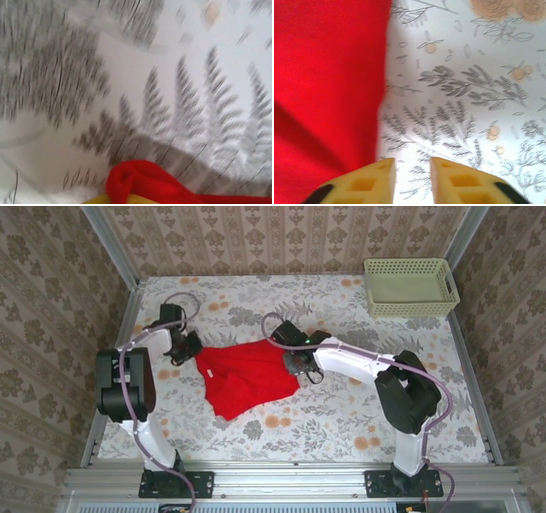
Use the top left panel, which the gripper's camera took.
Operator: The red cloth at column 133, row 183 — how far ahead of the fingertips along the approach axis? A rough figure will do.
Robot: 13 mm
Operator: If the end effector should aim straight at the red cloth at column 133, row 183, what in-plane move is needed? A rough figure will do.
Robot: 8 mm right / 0 mm up
